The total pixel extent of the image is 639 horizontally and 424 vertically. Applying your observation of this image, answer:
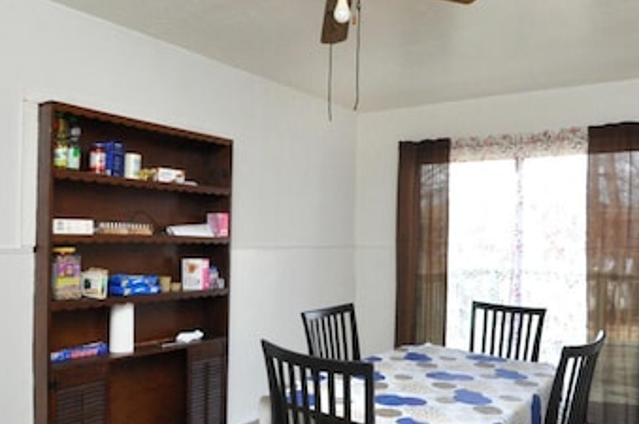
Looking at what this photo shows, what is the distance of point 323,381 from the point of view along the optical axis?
2.24 meters

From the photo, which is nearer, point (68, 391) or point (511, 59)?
point (68, 391)

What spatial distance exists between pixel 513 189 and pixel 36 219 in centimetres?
326

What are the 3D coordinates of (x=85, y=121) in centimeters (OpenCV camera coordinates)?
(-130, -49, 304)

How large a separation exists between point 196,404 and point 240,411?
0.56m

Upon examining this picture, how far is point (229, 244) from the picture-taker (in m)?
3.59

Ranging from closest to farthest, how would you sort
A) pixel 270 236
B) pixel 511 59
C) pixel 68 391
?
pixel 68 391
pixel 511 59
pixel 270 236

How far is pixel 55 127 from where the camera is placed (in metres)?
2.78

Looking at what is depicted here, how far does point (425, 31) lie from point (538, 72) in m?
1.13

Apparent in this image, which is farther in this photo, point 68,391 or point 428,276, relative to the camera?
point 428,276

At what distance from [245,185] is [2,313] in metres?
1.79

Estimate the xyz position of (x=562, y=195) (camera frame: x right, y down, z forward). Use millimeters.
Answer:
(1774, -113, 3945)

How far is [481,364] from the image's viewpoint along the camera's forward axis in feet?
8.80

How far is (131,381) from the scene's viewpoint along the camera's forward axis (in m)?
3.21

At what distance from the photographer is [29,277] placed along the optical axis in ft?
8.81

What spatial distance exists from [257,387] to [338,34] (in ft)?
8.63

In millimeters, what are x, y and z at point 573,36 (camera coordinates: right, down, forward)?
(1424, -971, 3083)

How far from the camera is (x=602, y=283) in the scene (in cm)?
371

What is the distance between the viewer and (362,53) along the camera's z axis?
11.3 feet

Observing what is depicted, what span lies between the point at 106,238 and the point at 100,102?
77 cm

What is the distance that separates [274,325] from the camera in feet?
13.4

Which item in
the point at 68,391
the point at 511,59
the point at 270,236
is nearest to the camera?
the point at 68,391

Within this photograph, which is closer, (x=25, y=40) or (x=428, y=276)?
(x=25, y=40)
